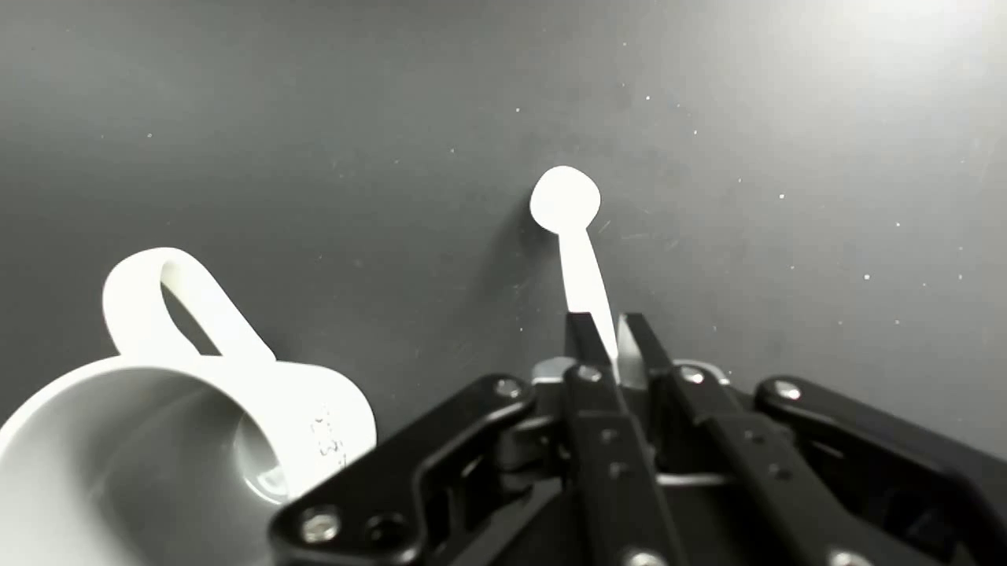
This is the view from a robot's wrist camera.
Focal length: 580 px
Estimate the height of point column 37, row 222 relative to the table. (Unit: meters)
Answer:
It's 0.000 meters up.
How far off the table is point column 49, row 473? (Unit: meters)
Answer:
Its height is 0.109 meters.
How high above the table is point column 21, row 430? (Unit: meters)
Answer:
Its height is 0.124 meters.
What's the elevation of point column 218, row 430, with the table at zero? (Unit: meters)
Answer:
It's 0.018 meters up.
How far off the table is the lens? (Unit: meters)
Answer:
The camera is at 0.280 meters.
